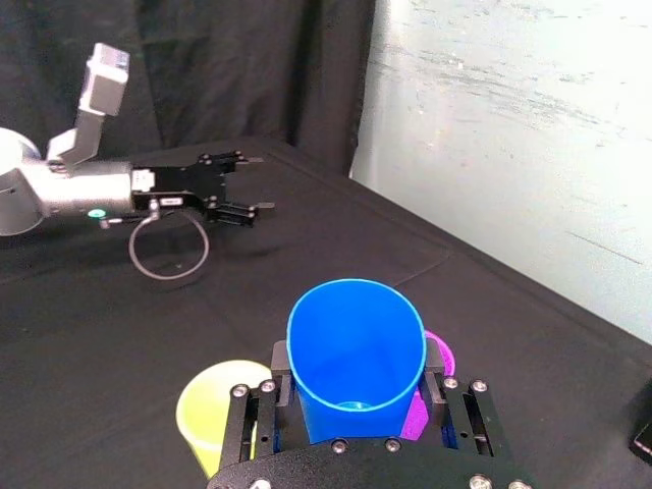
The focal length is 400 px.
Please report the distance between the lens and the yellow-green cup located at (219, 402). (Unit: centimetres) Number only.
27.2
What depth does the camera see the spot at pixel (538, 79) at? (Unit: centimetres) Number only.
68.5
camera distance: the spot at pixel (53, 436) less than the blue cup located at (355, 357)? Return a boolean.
false
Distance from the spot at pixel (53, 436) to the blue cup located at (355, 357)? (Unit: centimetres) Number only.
26.7
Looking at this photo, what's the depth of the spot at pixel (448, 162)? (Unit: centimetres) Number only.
89.0
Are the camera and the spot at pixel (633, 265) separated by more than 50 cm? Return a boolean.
true
